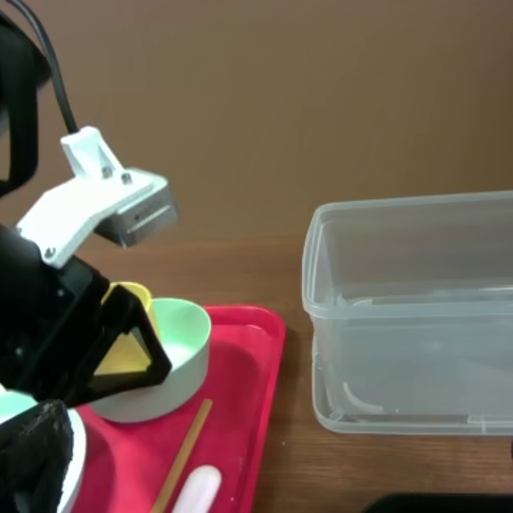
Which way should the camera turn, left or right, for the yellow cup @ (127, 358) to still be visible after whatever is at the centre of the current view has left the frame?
left
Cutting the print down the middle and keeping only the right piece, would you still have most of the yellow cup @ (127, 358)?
no
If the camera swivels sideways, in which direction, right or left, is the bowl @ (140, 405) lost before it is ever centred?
right
